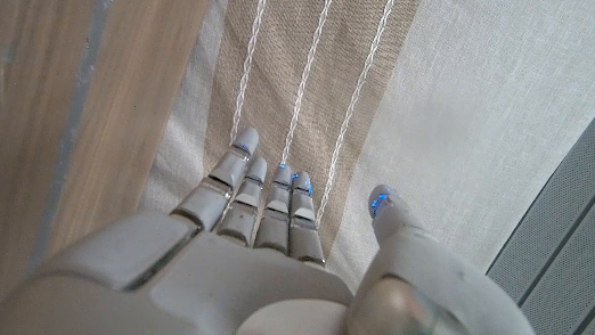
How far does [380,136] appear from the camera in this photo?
0.524 meters

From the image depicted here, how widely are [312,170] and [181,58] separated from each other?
296 millimetres

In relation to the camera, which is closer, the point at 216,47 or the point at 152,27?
the point at 152,27

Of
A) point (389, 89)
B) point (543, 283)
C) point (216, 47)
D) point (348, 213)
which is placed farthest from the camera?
point (543, 283)

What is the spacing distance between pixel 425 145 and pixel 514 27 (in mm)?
247

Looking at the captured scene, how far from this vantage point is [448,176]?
0.565 metres

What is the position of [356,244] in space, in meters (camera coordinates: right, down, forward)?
(0.134, 0.164, 0.572)

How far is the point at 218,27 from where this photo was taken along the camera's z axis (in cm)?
44.0

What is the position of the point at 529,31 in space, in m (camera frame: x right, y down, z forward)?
(0.441, -0.237, 0.510)

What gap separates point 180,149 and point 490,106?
2.028 ft

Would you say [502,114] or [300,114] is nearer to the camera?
[300,114]

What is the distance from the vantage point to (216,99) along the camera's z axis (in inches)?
18.30

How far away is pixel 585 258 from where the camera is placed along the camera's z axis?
2.518 ft

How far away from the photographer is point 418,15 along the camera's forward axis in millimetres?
478

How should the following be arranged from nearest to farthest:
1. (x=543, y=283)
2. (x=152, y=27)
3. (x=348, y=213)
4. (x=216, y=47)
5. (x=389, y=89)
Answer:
1. (x=152, y=27)
2. (x=216, y=47)
3. (x=389, y=89)
4. (x=348, y=213)
5. (x=543, y=283)

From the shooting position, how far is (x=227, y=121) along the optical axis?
0.475 metres

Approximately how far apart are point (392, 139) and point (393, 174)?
0.071 metres

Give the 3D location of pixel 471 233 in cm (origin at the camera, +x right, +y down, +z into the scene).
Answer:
(41.7, 14.7, 60.7)

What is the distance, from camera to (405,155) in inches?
21.30

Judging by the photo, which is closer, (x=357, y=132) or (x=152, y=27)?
(x=152, y=27)

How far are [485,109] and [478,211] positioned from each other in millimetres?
214

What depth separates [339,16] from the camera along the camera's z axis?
0.462 meters

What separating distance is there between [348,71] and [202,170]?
0.325 m
